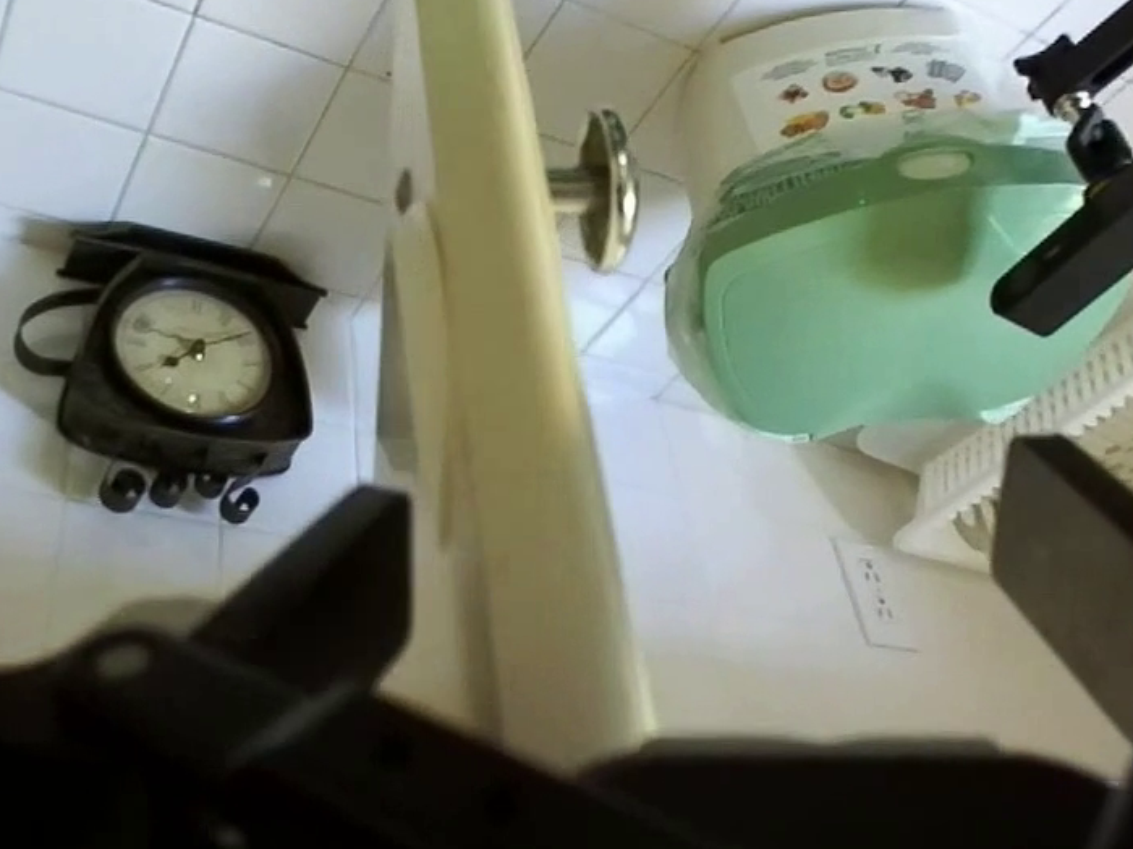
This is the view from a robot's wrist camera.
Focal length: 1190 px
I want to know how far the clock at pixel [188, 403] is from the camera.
~85.7 cm.
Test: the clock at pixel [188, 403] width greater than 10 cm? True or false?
True.
